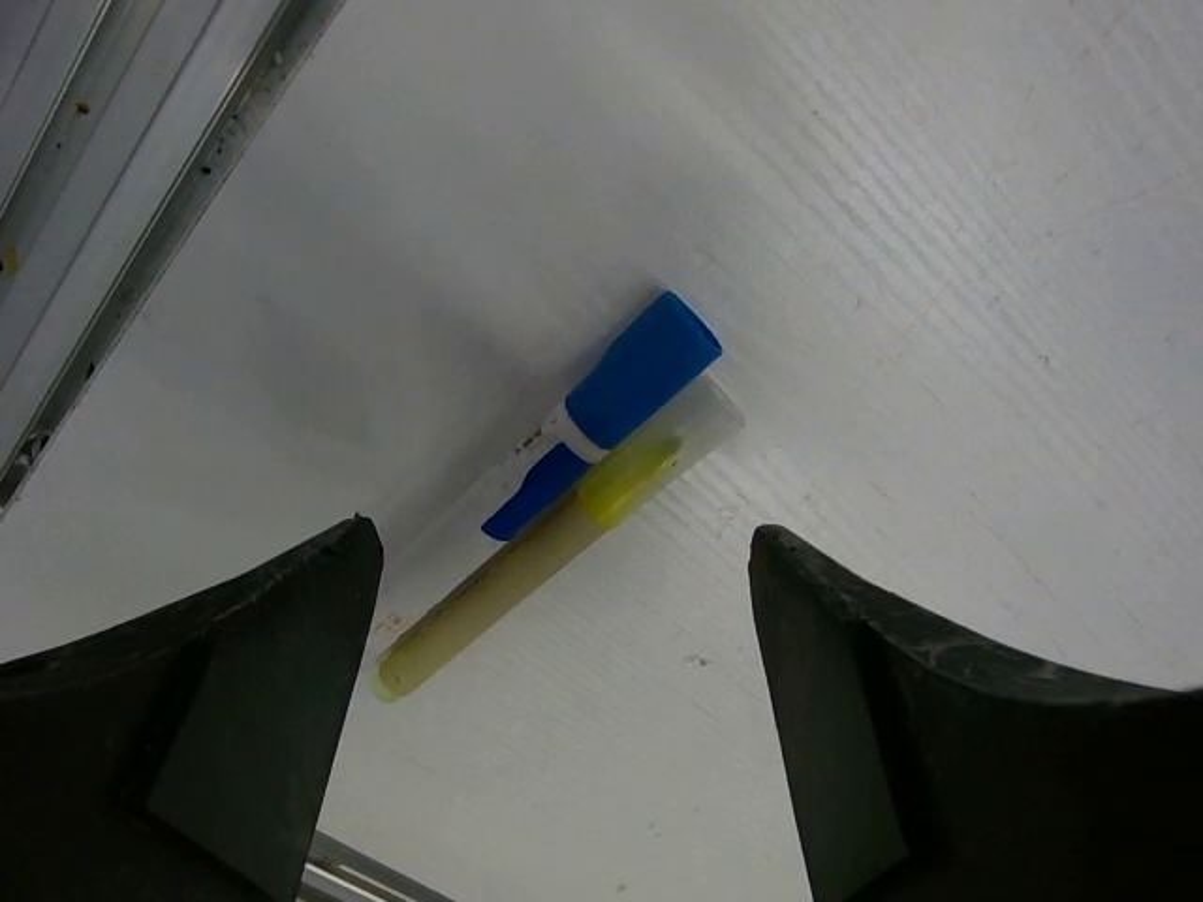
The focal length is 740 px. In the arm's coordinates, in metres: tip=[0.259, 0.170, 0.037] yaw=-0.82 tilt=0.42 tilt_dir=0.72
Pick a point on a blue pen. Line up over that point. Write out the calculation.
Blue pen: pixel (532, 495)
Spot straight below the gripper: (562, 504)
Error right in the image ≈ -0.007 m
Error up in the image ≈ 0.005 m
Image right, in the arm's axes = (cos(yaw), sin(yaw)) = (cos(-0.82), sin(-0.82)) = (0.682, -0.731)
Image up, in the arm's axes = (-sin(yaw), cos(yaw)) = (0.731, 0.682)
Move = error right × image right + error up × image up = -0.007 × (0.682, -0.731) + 0.005 × (0.731, 0.682) = (-0.001, 0.009) m
Goal = tip + move = (0.259, 0.170) + (-0.001, 0.009) = (0.258, 0.179) m
Distance to move = √((-0.001)² + 0.009²) = 0.009 m
Lined up before the move (within 0.02 m)? 0.009 < 0.02, so yes
